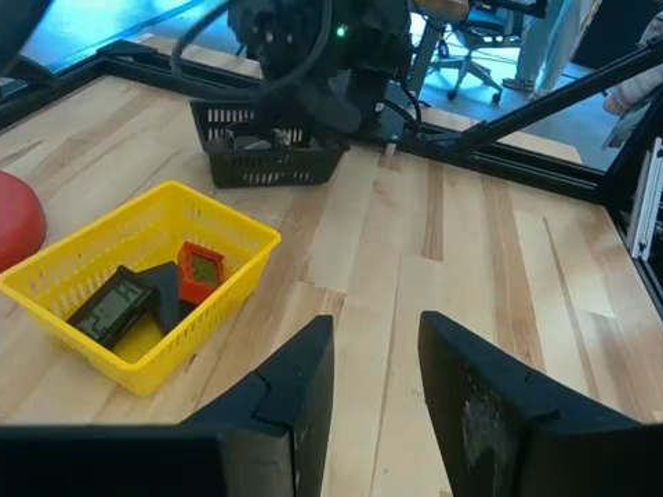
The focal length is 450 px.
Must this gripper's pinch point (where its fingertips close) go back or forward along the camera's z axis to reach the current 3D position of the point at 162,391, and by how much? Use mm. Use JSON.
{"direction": "forward", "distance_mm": 188}

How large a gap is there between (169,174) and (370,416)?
1.077 ft

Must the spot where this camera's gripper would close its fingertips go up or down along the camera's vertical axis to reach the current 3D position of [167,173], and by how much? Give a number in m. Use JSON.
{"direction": "up", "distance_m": 0.101}

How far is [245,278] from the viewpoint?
0.33m

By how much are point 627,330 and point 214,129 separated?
1.599ft

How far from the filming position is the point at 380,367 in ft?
1.12

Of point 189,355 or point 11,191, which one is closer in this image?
point 189,355

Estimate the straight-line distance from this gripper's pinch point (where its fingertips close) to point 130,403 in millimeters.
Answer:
240

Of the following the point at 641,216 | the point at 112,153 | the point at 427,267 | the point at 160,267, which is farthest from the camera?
the point at 641,216

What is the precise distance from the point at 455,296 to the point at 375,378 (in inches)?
5.08

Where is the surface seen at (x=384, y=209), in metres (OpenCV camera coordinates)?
(0.060, -0.044, 0.506)

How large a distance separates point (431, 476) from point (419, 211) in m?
0.30

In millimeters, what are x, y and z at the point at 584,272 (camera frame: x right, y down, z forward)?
(278, 27, 483)

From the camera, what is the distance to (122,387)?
29.3 centimetres

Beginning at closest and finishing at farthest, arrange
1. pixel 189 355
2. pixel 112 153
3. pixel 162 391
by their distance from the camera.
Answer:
pixel 162 391 → pixel 189 355 → pixel 112 153

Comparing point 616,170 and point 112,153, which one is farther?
point 616,170

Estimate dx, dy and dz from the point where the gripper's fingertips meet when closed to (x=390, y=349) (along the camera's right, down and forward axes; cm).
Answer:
(3.5, 6.1, 24.7)

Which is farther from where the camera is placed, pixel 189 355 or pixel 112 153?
pixel 112 153

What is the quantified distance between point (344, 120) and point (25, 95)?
1.274 ft

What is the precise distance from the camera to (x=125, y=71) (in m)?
0.63

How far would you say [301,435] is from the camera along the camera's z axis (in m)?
0.06

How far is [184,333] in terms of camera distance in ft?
0.94

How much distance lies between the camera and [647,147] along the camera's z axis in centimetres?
54.4

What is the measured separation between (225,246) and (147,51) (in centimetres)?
45.1

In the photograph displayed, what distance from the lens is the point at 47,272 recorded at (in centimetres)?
30.0

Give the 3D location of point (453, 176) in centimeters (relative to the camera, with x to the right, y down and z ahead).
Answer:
(16.2, -9.6, 59.2)

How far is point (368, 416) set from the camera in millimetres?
309
